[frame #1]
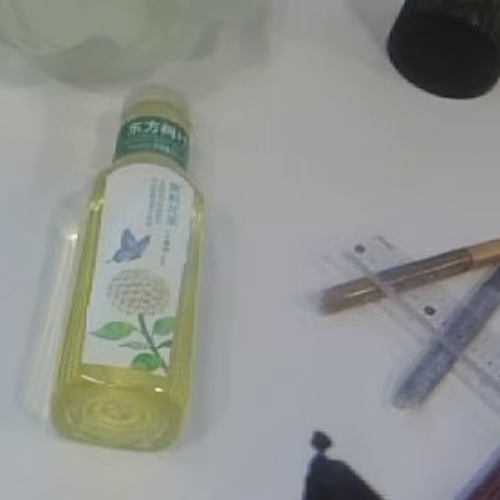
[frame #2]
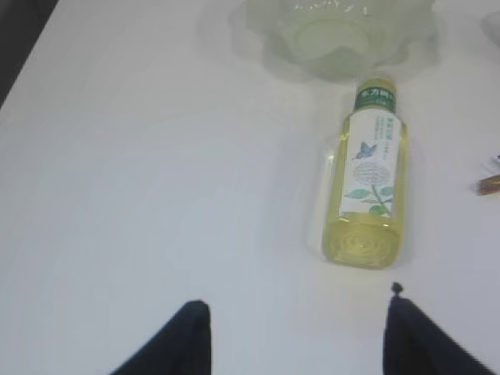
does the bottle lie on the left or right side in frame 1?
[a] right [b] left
b
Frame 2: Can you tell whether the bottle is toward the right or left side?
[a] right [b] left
a
